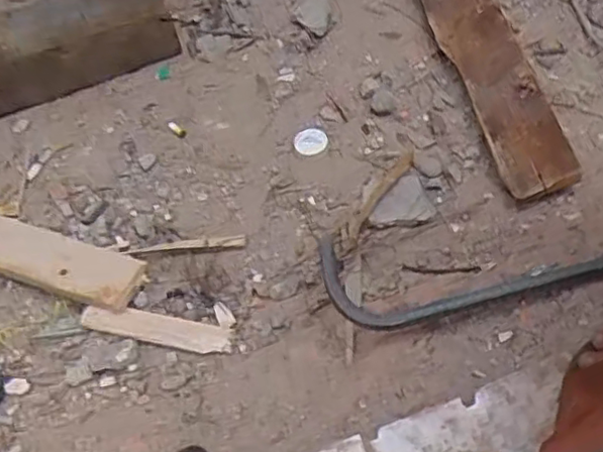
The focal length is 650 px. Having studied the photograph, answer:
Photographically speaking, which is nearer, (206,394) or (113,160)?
(206,394)

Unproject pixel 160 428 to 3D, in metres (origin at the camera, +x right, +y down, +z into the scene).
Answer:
(-0.120, 0.173, 0.568)

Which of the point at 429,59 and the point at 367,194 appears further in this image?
the point at 429,59

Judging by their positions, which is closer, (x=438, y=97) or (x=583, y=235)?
(x=583, y=235)

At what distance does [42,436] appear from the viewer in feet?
1.947

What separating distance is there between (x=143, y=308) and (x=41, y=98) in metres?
0.364

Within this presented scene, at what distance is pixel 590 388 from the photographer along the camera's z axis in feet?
1.389

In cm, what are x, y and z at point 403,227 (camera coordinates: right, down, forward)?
(10.7, 0.2, 67.5)

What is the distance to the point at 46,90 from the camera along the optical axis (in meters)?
0.858

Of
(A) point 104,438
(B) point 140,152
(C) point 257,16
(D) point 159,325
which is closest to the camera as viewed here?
(A) point 104,438

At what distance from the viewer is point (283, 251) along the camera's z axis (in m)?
0.691

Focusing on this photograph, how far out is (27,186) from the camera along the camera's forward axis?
2.582 ft

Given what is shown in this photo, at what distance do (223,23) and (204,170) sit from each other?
24.5 cm

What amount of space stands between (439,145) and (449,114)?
0.163 feet

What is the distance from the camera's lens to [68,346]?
655 millimetres

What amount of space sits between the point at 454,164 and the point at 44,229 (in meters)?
0.453

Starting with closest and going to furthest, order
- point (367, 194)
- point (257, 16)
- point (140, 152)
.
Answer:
1. point (367, 194)
2. point (140, 152)
3. point (257, 16)

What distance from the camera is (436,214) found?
67.5 centimetres

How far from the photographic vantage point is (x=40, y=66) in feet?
2.707

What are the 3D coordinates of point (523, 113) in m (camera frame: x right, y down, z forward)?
(0.247, -0.125, 0.703)

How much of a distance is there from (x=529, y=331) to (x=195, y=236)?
36.2 centimetres

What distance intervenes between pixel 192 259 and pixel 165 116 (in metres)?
0.214

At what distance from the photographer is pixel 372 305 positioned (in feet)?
2.017
